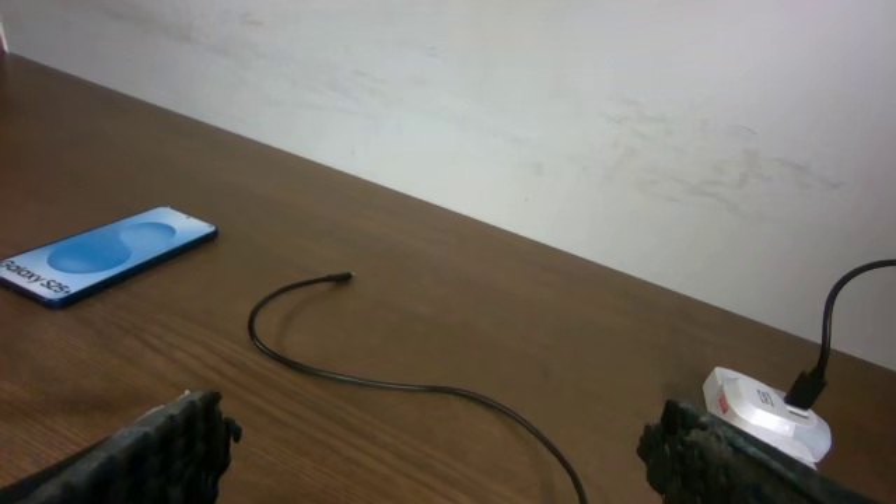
Ignoring sideways offset, the white adapter seen at column 745, row 401 is ahead of the fingertips along the gripper's pointing direction by 183 millimetres.
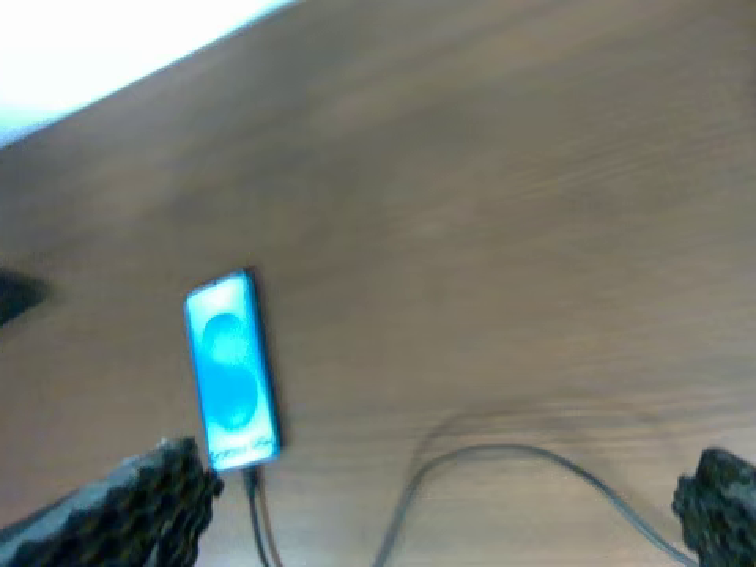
Ignoring sideways offset, the phone seen at column 221, row 304 is ahead of the fingertips along the gripper's pointing direction by 325 millimetres.
